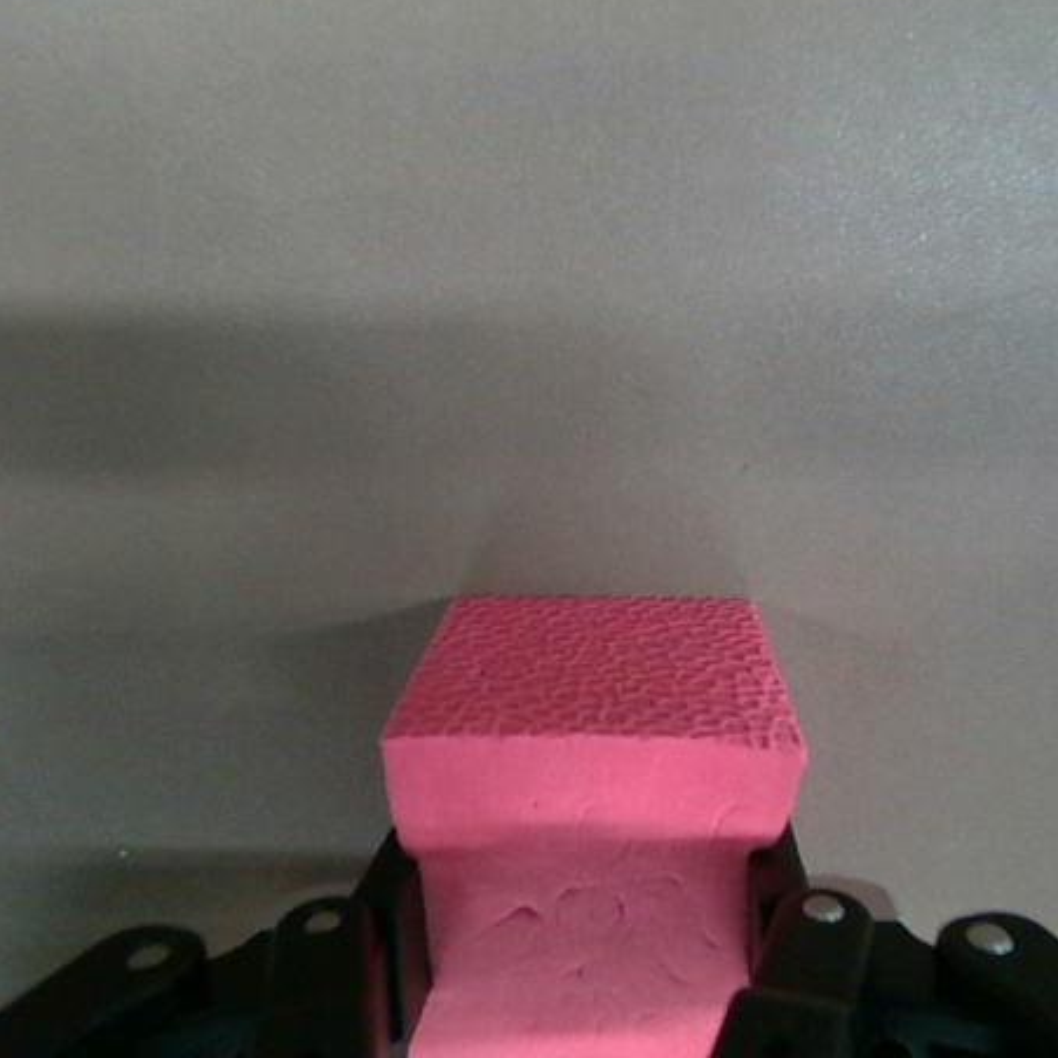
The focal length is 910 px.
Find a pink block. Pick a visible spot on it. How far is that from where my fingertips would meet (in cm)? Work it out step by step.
Where the fingertips would meet: at (595, 829), depth ≈ 16.4 cm
Pink block: at (594, 754), depth ≈ 12.2 cm
Forward = object depth − fingertip depth = 12.2 − 16.4 = -4.2 cm
Right of the fingertips ≈ 0.3 cm
Down from the fingertips ≈ -2.6 cm
Total distance = √(forward² + right² + down²) = √((-4.2)² + 0.3² + (-2.6)²) = 4.9 cm
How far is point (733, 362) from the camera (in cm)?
17.3
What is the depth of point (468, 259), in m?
0.168
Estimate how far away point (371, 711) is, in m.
0.187
